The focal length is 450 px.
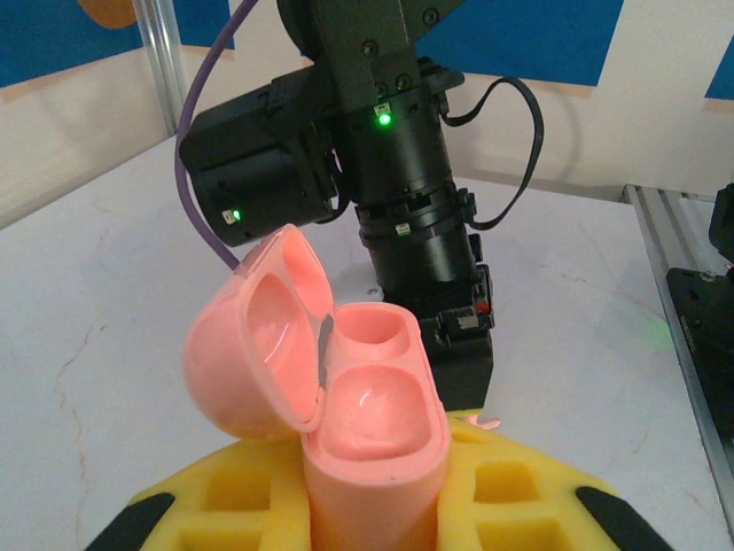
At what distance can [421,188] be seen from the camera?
8.75 inches

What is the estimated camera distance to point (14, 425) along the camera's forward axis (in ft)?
1.030

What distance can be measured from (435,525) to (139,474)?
0.290m

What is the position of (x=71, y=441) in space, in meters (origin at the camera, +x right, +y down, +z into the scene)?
(-0.203, 0.114, 0.305)

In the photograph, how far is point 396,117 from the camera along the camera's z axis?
0.679 ft

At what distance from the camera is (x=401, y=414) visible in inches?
2.78

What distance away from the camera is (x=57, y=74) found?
574 millimetres

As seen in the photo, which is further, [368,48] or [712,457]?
[712,457]

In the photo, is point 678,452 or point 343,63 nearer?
point 343,63

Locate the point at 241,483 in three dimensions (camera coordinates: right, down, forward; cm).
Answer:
(-1.9, 3.2, 6.9)

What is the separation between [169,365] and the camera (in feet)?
1.182

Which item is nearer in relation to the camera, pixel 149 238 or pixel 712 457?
pixel 712 457

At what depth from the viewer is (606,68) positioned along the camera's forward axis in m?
0.564

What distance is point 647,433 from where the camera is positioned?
1.046ft

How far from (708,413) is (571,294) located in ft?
0.482

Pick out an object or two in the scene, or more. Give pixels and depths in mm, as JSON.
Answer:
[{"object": "case", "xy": [373, 436], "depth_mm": 66}]

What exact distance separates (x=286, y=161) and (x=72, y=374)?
0.883 feet

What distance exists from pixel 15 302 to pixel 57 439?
0.180m
